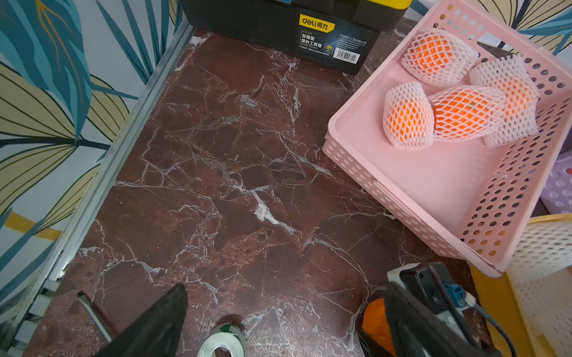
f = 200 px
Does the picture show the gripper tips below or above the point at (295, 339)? above
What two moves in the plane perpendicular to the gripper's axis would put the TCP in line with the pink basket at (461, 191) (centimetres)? right: 29.3 cm / down: 8.0 cm
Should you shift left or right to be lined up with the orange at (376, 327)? right
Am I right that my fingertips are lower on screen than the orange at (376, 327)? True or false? false
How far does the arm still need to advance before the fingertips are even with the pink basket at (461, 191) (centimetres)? roughly 22.3 cm
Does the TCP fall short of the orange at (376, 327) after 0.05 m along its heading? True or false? true
